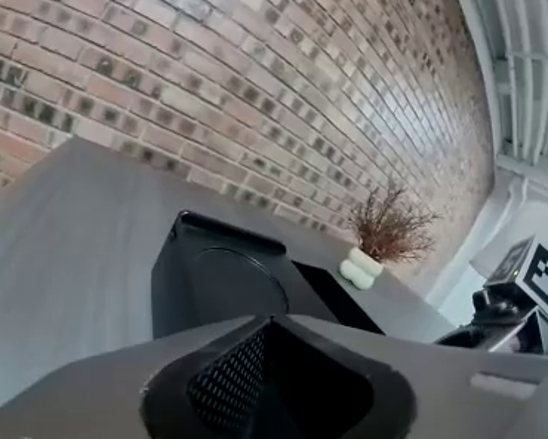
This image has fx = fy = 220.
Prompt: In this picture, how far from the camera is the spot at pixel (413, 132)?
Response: approximately 105.1 centimeters

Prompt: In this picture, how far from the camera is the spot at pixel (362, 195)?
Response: approximately 107.7 centimeters

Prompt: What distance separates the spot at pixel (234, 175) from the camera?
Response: approximately 72.8 centimeters

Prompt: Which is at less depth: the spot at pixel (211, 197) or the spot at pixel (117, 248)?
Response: the spot at pixel (117, 248)

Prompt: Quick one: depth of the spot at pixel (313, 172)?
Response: approximately 87.2 centimeters

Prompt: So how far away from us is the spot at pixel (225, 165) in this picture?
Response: approximately 69.7 centimeters

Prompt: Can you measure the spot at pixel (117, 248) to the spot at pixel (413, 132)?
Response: approximately 134.7 centimeters

